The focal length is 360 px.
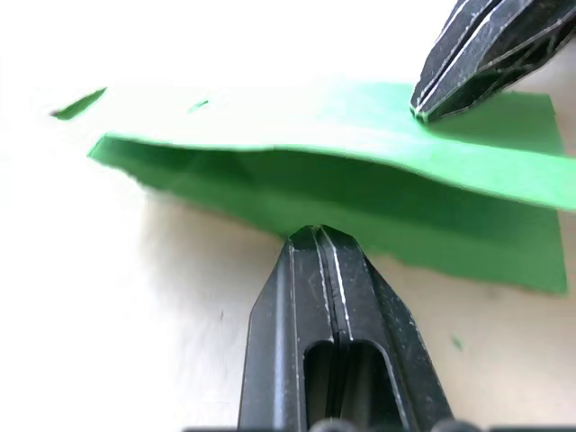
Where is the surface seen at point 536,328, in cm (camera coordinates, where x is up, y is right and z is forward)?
(-2.8, 6.1, 8.5)

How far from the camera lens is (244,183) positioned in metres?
0.106

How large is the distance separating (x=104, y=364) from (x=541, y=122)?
14.2 centimetres

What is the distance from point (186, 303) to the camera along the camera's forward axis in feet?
0.311

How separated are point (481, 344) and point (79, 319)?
0.104 m

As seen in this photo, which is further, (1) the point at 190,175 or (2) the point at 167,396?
(1) the point at 190,175

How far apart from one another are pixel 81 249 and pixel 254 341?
0.075m

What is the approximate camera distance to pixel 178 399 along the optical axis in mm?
83

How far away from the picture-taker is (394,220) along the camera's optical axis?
101mm

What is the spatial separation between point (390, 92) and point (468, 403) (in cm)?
9.5

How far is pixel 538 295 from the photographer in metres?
0.088

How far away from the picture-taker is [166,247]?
104 millimetres

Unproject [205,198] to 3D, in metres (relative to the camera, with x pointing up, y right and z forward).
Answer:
(0.005, -0.025, 0.108)

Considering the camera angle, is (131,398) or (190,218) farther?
(190,218)

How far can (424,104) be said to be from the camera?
0.339 ft

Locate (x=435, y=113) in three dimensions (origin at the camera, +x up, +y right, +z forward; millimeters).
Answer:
(29, 43, 102)

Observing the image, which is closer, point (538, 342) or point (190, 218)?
point (538, 342)

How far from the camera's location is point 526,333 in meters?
0.085

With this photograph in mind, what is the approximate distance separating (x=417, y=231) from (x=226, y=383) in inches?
2.51

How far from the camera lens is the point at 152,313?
0.094 m

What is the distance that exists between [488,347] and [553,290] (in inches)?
0.92
